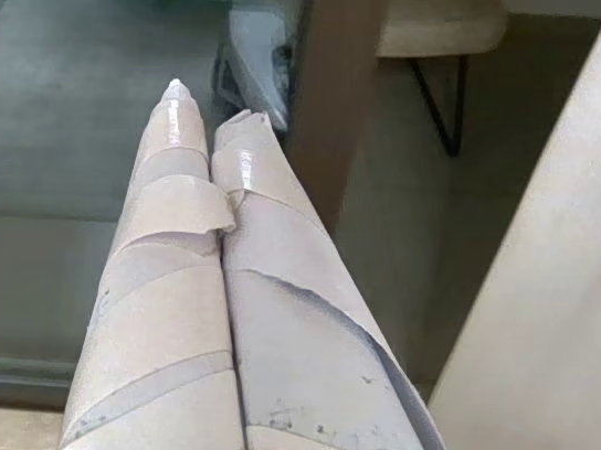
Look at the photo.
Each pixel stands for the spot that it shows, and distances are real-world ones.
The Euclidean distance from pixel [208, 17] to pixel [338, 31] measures 5.5 in.
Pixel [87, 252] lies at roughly 40.9 in from the camera.
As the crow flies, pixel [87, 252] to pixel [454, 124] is 50.9 in.
